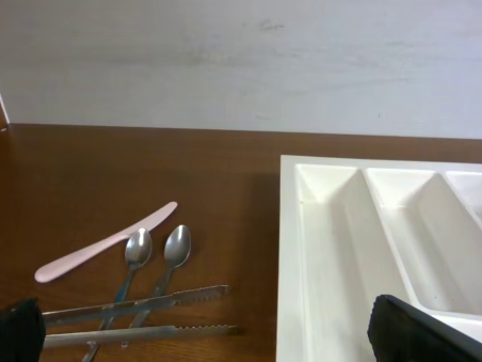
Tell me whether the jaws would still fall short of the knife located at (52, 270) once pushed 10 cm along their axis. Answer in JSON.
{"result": true}
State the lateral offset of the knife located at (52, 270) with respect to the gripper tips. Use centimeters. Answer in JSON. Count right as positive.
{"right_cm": -15.6}
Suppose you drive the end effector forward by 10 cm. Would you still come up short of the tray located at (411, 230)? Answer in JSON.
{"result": true}
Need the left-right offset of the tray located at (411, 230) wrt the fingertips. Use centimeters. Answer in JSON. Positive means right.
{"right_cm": 22.4}
